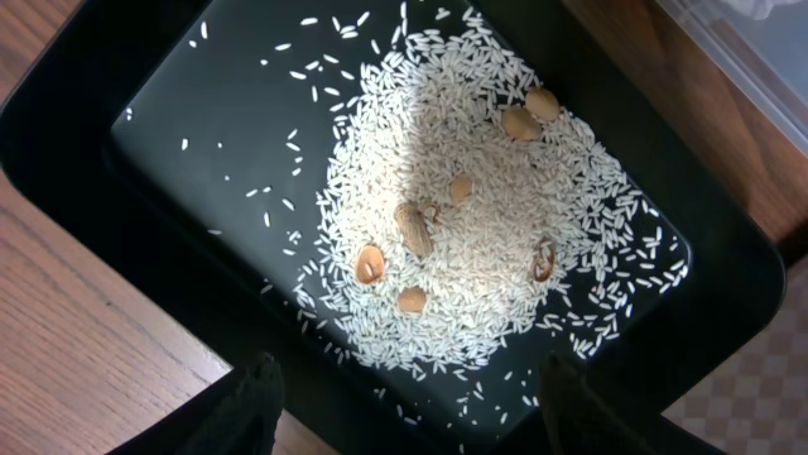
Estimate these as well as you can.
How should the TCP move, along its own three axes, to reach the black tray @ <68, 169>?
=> left 14.3 cm / up 1.9 cm / forward 9.4 cm
